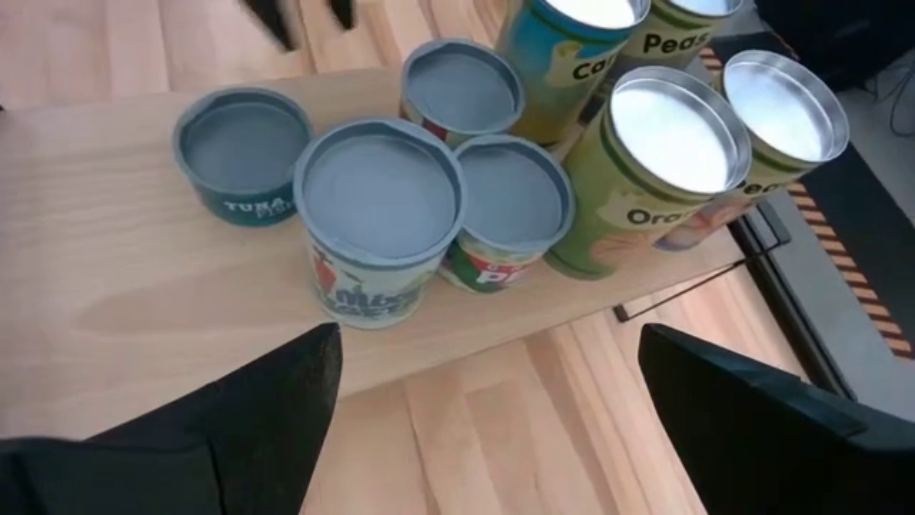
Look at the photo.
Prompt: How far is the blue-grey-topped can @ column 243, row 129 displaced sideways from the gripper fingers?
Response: Left: 4.7 in

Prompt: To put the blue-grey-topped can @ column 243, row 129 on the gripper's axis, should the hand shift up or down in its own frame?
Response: Up

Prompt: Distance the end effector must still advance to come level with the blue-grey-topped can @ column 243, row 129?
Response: 5.8 in

